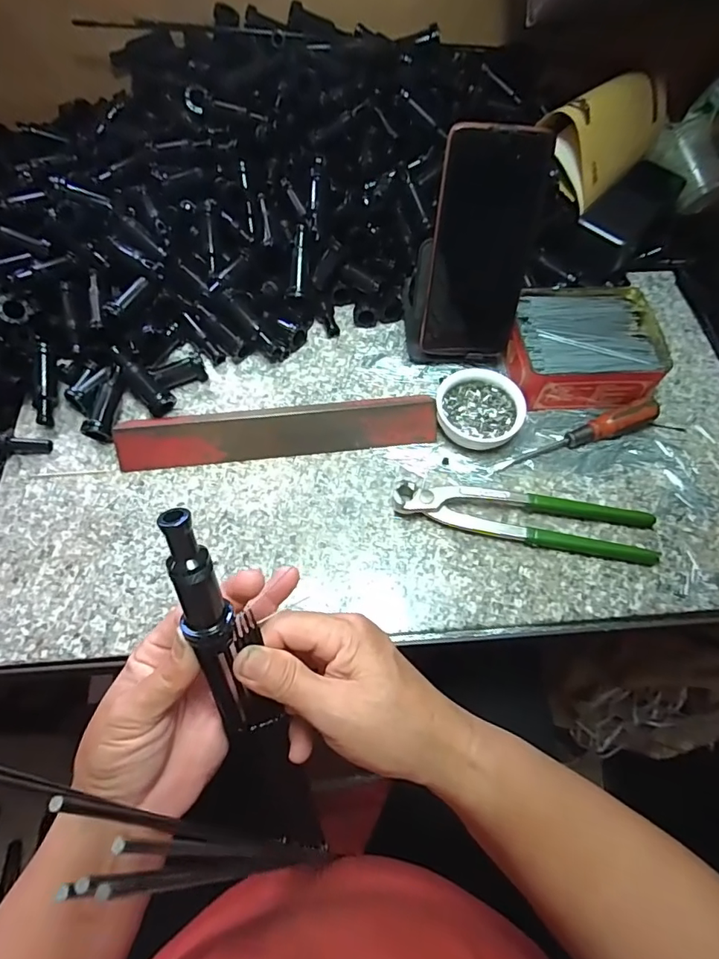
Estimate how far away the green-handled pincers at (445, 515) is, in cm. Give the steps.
Opposite edges: (394, 507), (657, 552)
True size across the view ≈ 20.4 cm
Size in pixels = √((657 − 394)² + (552 − 507)²) = 267 px
Focal length ≈ 500 px
Distance = focal length × true size / size in pixels = 500 × 20.4 / 267 = 38.2 cm
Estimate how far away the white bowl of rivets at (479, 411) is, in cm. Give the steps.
Opposite edges: (435, 409), (527, 409)
True size across the view ≈ 7.7 cm
Size in pixels = 527 − 435 = 92 px
Distance = focal length × true size / size in pixels = 500 × 7.7 / 92 = 41.8 cm
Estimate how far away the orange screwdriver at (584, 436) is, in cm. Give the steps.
Opposite edges: (495, 465), (659, 410)
True size across the view ≈ 14.4 cm
Size in pixels = √((659 − 495)² + (465 − 410)²) = 173 px
Distance = focal length × true size / size in pixels = 500 × 14.4 / 173 = 41.6 cm
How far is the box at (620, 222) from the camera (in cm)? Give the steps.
Opposite edges: (579, 278), (683, 180)
True size across the view ≈ 14.0 cm
Size in pixels = √((683 − 579)² + (278 − 180)²) = 143 px
Distance = focal length × true size / size in pixels = 500 × 14.0 / 143 = 49.0 cm
